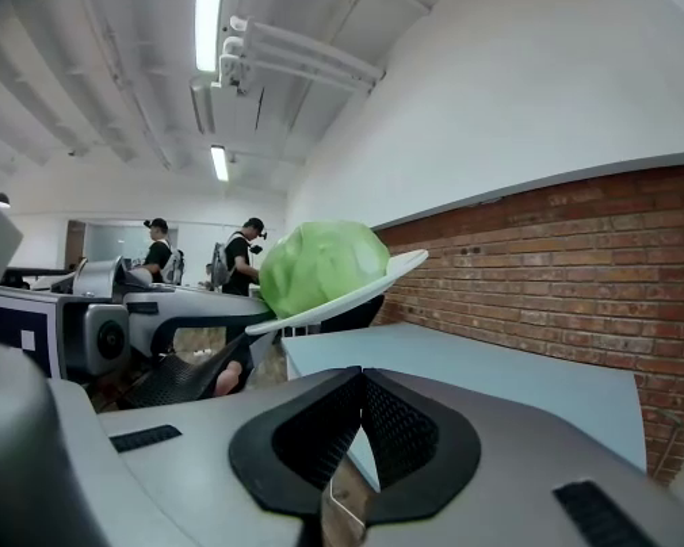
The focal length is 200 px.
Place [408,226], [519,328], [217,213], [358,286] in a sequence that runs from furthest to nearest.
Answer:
[217,213] → [408,226] → [519,328] → [358,286]

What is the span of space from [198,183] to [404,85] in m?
4.837

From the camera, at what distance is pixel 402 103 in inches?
43.39

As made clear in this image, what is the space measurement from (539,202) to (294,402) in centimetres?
99.3

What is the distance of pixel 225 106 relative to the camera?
1.678m

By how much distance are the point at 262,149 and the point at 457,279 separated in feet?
11.690

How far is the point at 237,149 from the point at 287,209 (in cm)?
175.3

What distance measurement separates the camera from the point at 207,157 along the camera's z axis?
11.661ft

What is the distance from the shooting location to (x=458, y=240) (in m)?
0.941

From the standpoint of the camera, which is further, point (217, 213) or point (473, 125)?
point (217, 213)

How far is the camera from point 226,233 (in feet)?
14.175

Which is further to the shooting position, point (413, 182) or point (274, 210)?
point (274, 210)

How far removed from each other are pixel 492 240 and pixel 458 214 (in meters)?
0.241

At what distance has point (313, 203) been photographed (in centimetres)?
276.7

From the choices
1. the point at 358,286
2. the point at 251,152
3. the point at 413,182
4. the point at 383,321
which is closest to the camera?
the point at 358,286

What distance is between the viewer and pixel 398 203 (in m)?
1.171

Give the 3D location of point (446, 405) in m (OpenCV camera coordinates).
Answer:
(0.040, 0.052, 0.066)

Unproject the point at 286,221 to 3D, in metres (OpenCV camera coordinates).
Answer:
(-1.289, -1.192, 4.575)

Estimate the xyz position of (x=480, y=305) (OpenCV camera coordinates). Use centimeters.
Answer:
(64.1, 15.5, 82.4)

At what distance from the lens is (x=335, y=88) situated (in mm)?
1805

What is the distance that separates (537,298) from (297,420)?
3.062ft

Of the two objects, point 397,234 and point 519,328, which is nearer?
point 519,328

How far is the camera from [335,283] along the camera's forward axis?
0.385ft
